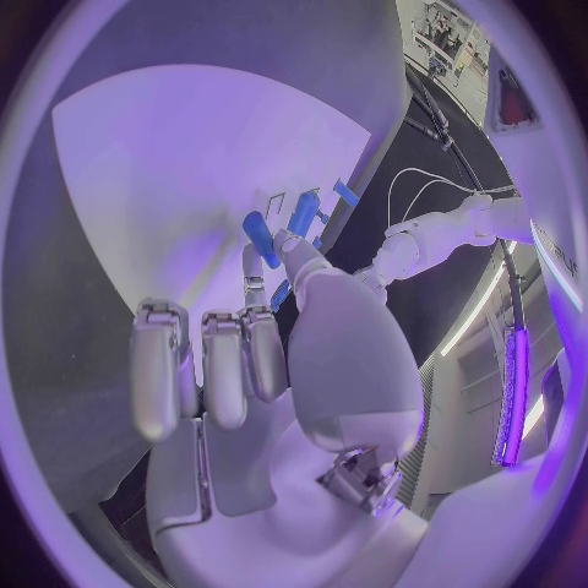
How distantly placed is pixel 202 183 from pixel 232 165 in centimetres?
2.1

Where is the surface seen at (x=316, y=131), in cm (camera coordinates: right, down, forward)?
(2.6, -12.1, 12.5)

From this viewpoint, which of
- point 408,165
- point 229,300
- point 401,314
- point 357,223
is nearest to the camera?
point 229,300

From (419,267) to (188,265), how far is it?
46.0 centimetres

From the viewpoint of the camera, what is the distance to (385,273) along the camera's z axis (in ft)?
1.173

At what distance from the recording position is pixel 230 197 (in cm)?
10.1

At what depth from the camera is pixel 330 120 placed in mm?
128

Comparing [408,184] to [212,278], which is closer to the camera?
[212,278]

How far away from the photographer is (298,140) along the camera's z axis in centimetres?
11.5

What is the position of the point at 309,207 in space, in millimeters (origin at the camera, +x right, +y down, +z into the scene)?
(20, -64, 146)

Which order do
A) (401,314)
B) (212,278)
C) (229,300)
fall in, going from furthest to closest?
(401,314) → (229,300) → (212,278)

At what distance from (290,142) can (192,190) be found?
3.28 inches

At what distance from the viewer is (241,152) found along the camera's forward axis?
0.275ft

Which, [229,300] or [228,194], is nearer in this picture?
[228,194]

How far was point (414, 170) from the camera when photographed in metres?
0.471

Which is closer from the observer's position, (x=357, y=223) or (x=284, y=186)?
(x=284, y=186)

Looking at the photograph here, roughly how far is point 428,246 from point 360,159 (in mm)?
231

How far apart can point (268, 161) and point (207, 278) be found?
0.091 meters

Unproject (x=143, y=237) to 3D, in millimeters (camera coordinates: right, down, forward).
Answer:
(-72, -23, 62)

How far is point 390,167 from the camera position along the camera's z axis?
520mm

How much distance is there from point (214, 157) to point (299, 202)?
0.088 m

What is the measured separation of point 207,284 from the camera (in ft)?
0.448

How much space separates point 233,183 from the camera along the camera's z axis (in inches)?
3.71
